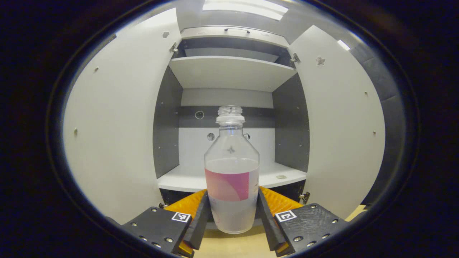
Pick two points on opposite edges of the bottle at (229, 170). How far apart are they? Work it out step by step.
Physical span ≈ 5.3 cm
Edge pixels: (204, 170), (259, 170)
Span in pixels = 259 − 204 = 55 px
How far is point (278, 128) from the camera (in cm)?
51.8
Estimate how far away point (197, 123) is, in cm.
49.5
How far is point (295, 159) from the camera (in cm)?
39.4
